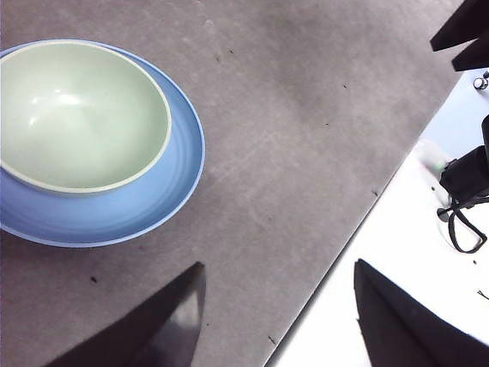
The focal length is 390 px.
Does the blue plate @ 111,217 lie left or right of the jaws?
left

Does the end effector have to travel left to line up with the bowl @ 87,118? Answer yes or no.
yes

How far is the blue plate @ 111,217 beyond where the jaws currently end, along the gripper axis, in inches? Number only.
6.5

How far ahead of your fingertips is the bowl @ 87,118, counting only the way the gripper faces, in inches? Number only.
8.8

How far is the bowl @ 87,118 displaced vertically from the end effector's aim, in the end effector frame, in inches? Number only. Positive means up.
0.1

